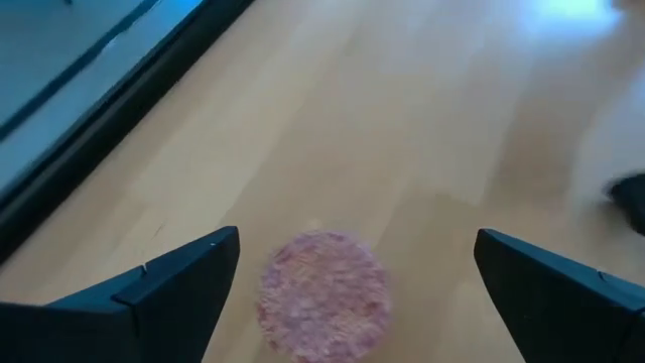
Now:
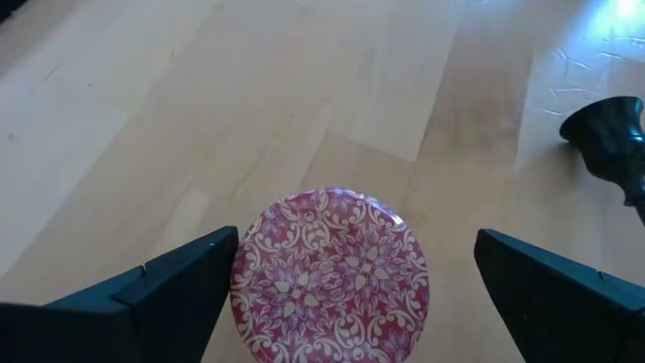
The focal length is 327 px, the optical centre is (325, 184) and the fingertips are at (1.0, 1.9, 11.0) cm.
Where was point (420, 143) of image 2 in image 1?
[484, 189]
